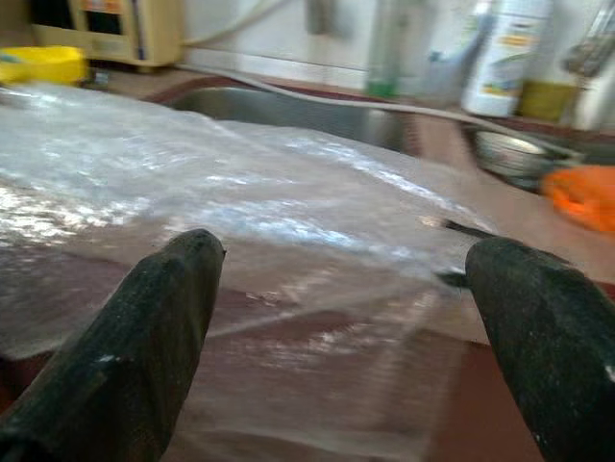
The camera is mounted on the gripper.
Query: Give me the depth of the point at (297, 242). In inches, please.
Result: Somewhere near 11.1 in.
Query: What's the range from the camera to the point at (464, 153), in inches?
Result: Roughly 19.6 in from the viewpoint.
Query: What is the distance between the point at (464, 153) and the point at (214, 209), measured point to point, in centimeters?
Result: Approximately 34.8 cm.
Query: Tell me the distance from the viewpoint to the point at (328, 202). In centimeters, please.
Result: The depth is 30.3 cm.
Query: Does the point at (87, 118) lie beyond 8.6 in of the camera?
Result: Yep.
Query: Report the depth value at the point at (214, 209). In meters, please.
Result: About 0.292 m.
